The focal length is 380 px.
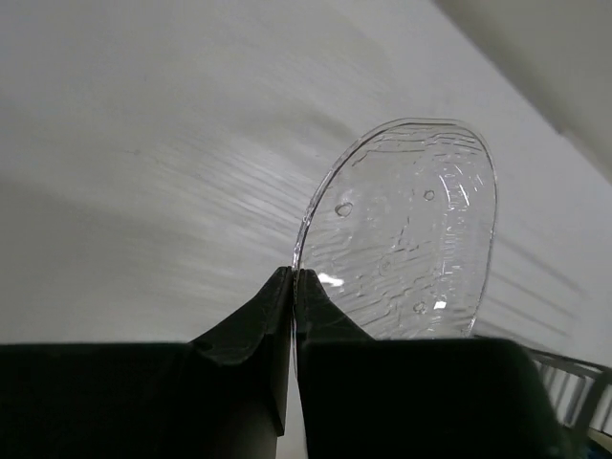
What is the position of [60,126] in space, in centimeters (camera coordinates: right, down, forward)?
(-11.1, -4.9, 16.6)

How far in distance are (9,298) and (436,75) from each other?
284mm

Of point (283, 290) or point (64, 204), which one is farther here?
point (64, 204)

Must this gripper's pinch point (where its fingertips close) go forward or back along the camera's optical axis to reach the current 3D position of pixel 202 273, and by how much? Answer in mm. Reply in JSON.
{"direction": "forward", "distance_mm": 60}

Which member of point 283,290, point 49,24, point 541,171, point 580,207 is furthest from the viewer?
point 580,207

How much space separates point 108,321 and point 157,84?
0.12 metres

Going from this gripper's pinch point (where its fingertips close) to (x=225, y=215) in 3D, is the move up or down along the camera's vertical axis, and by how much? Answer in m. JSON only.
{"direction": "up", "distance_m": 0.027}

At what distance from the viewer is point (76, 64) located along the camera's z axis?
0.540 ft

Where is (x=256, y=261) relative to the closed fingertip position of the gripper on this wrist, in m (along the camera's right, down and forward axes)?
(-0.025, 0.000, 0.074)

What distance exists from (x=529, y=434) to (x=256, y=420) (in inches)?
1.78

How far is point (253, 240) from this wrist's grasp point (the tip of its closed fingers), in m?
0.08

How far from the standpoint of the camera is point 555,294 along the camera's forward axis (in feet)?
1.30

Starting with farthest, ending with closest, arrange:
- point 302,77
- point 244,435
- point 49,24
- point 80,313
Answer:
1. point 302,77
2. point 80,313
3. point 49,24
4. point 244,435

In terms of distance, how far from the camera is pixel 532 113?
321mm

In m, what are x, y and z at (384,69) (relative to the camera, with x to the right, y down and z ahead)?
(0.049, -0.107, 0.241)

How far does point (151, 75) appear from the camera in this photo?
179 millimetres

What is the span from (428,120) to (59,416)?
0.912 ft

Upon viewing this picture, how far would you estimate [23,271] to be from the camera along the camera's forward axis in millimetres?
169

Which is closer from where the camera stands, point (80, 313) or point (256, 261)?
point (80, 313)

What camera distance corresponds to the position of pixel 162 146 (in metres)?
0.19

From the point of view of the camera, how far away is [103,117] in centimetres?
17.3

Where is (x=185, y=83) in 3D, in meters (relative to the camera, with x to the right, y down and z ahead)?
(-0.062, -0.076, 0.187)

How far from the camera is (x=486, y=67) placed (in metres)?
0.28

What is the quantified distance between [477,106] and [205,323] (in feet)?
0.83

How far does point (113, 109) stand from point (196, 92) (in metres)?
0.04

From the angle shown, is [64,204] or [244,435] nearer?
[244,435]

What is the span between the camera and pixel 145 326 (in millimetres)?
200
